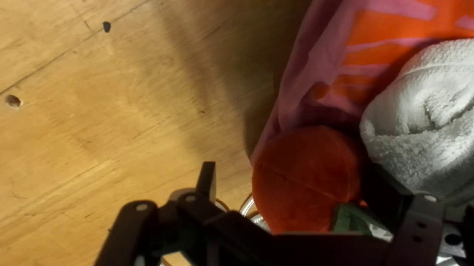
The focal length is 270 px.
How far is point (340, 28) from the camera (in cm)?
14.0
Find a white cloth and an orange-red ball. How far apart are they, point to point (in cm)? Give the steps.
White cloth: pixel (436, 159), depth ≈ 14.5 cm
Orange-red ball: pixel (303, 167), depth ≈ 15.2 cm
Difference in the image plane ≈ 6.9 cm
Depth difference = 15.2 − 14.5 = 0.7 cm
Straight-line distance = √(difference in the image plane² + depth difference²) = √(6.9² + 0.7²) = 6.9 cm
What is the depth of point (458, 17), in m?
0.138
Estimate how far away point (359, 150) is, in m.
0.158
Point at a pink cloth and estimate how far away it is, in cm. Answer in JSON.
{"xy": [315, 70], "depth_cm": 15.0}
